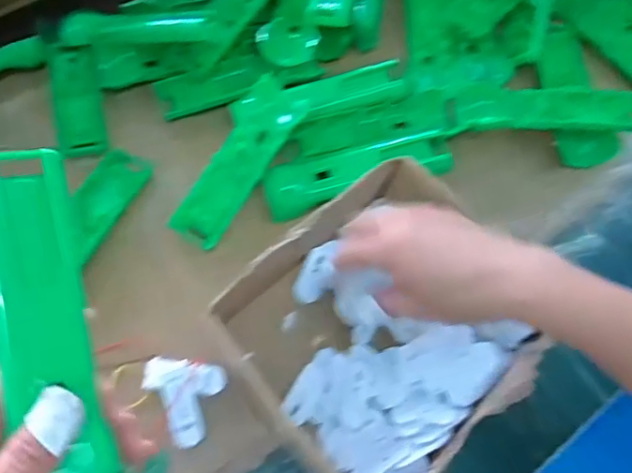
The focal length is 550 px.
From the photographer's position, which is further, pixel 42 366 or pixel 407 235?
pixel 407 235

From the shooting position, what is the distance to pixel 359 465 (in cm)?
39.3

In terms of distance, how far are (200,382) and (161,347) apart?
0.134ft

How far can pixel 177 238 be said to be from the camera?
447mm

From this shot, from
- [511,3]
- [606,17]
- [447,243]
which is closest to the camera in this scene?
[447,243]

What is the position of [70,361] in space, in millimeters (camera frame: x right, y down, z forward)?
(-112, 57, 243)

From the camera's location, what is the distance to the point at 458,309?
313 millimetres

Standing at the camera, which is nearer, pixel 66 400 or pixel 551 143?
pixel 66 400

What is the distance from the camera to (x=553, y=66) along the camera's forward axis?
0.579 meters

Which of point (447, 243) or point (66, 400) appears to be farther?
point (447, 243)

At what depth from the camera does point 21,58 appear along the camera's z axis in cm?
48.9

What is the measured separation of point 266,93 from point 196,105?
70 millimetres

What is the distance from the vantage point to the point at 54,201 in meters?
0.241

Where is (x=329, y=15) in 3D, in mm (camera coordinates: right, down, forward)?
(11, -213, 517)

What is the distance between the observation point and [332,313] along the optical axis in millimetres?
437

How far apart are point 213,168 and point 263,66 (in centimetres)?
12.0

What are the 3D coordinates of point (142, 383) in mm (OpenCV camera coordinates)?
(-130, 109, 400)

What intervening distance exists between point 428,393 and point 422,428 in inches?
1.00

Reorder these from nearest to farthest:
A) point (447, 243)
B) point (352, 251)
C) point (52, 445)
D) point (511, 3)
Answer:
point (52, 445) → point (447, 243) → point (352, 251) → point (511, 3)

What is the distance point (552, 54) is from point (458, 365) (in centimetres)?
35.3

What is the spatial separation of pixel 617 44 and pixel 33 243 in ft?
2.001

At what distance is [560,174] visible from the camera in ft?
1.732

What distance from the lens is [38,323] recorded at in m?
0.234
